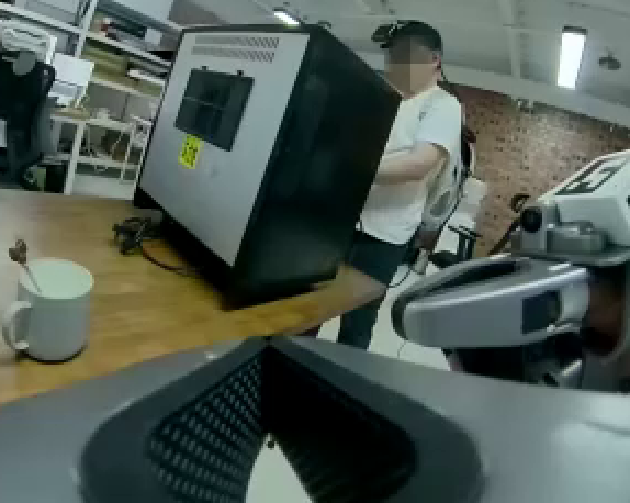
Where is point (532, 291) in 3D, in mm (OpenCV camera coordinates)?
(116, 24, 170)

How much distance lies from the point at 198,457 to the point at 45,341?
0.33 m

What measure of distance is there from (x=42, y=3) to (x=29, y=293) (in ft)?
14.50

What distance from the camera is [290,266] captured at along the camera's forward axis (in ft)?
2.12

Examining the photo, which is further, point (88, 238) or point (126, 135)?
point (126, 135)

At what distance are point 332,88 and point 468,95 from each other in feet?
14.00

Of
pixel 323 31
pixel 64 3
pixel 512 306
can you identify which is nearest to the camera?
pixel 512 306

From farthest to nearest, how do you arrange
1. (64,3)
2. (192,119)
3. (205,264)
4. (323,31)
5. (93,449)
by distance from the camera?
(64,3), (205,264), (192,119), (323,31), (93,449)

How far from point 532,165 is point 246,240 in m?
4.18

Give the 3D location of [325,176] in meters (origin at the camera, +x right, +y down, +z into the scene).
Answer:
(0.022, -0.135, 0.599)

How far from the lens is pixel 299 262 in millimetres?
663

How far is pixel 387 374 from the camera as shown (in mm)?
89

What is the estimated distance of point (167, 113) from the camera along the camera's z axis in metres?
0.65

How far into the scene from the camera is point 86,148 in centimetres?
280.6

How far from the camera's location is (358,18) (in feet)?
11.42

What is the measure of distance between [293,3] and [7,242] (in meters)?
4.58

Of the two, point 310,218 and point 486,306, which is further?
point 310,218

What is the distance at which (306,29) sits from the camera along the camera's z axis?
1.424ft

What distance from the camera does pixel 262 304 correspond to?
63.7 centimetres

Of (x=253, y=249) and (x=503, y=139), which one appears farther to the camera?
(x=503, y=139)

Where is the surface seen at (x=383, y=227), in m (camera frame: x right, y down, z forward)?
(0.243, -0.082, 1.192)

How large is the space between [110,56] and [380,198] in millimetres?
2986

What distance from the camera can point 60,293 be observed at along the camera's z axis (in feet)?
0.93
